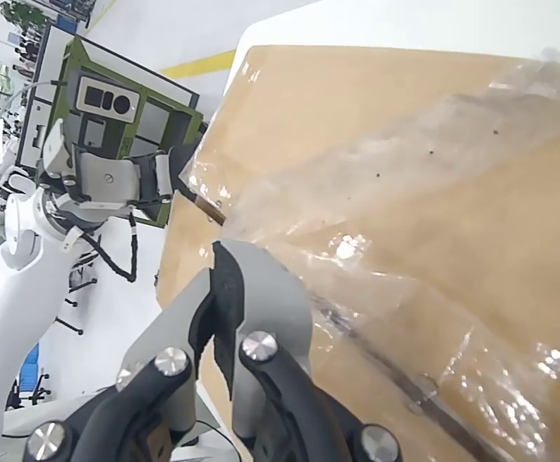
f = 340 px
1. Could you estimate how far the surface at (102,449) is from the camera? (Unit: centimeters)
The surface at (102,449) sits about 5.4 cm away.
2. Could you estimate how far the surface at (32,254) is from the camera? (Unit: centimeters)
The surface at (32,254) sits about 33.4 cm away.
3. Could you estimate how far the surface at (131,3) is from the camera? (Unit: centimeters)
The surface at (131,3) sits about 343.7 cm away.
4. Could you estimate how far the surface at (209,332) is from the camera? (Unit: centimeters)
The surface at (209,332) sits about 10.3 cm away.
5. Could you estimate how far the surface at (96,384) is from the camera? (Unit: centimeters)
The surface at (96,384) sits about 244.8 cm away.
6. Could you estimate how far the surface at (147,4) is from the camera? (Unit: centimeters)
The surface at (147,4) sits about 306.6 cm away.
